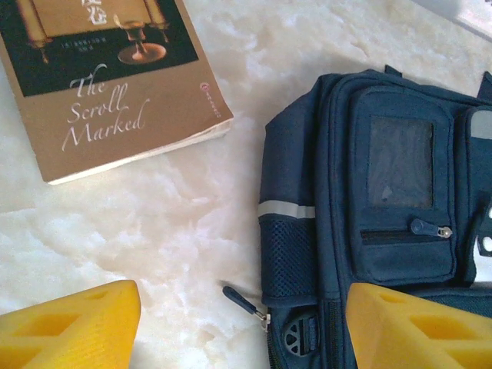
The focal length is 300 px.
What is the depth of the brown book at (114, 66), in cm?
22.7
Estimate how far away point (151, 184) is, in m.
0.244
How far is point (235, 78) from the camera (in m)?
0.292
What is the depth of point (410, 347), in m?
0.061
